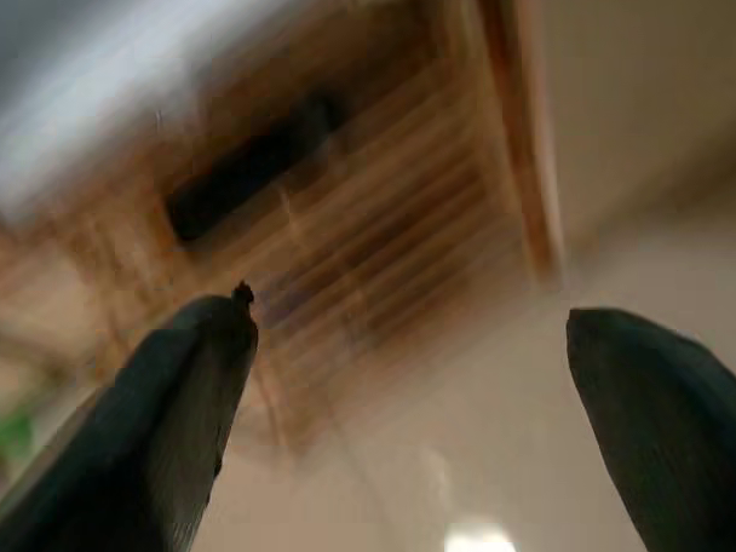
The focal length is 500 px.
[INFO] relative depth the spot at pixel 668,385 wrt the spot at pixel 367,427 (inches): -33.4
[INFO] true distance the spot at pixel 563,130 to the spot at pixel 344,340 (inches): 18.8
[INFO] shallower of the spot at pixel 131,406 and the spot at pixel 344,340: spot at pixel 131,406
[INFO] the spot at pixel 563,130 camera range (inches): 21.5
